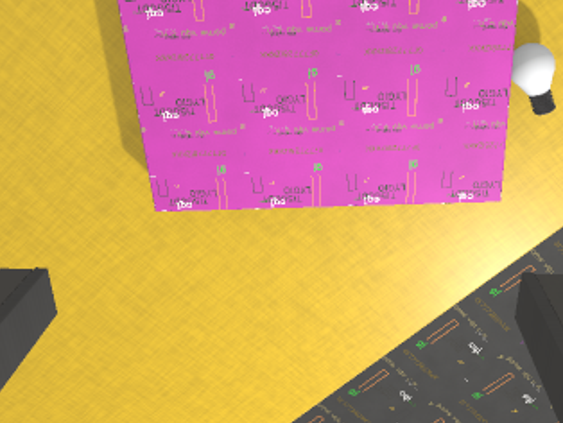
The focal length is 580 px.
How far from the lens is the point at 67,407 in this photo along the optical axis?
1.445ft

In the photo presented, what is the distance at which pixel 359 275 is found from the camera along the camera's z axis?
36.9cm

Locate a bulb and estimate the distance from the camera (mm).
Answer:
(535, 76), 278 mm

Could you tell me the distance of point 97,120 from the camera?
33.7 centimetres

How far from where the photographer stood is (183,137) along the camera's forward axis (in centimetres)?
30.8

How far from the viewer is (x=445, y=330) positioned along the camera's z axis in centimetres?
132.6

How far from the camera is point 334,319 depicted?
0.386m

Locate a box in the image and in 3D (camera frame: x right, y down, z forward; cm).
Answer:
(316, 9), at (1.6, -9.5, 27.1)

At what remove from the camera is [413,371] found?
1389mm
